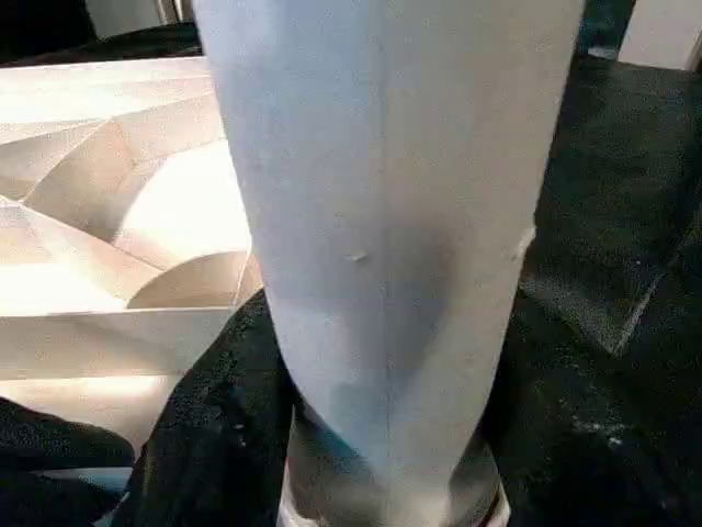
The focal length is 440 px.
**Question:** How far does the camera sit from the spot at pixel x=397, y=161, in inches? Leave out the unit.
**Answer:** 1.9

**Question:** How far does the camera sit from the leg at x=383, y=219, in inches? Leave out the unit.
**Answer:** 2.0

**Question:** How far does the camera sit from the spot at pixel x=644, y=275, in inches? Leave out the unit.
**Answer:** 7.5

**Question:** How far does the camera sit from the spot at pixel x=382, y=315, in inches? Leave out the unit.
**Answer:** 2.4

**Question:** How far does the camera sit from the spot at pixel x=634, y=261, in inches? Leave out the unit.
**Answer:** 7.8

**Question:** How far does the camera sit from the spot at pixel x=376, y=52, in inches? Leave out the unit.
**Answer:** 1.6

